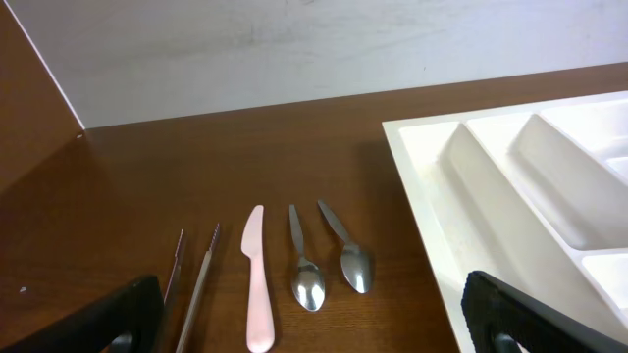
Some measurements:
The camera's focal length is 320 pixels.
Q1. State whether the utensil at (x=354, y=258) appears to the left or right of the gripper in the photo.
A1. Right

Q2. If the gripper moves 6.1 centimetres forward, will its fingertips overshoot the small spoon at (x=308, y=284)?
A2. No

